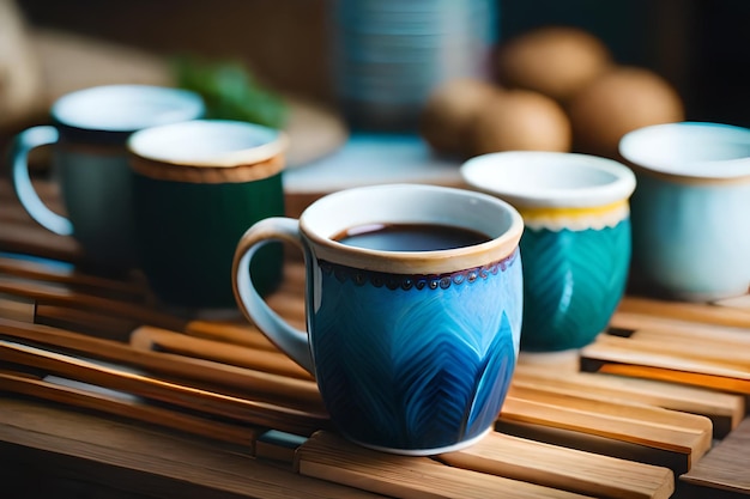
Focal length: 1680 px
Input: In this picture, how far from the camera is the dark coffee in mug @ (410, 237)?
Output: About 74.8 cm
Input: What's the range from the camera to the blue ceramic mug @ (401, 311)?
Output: About 68.3 cm
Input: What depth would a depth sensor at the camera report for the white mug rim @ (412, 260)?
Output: About 67.6 cm
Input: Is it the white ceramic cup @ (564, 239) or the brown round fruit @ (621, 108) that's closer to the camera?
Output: The white ceramic cup
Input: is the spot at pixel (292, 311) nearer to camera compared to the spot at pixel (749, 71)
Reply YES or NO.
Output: YES
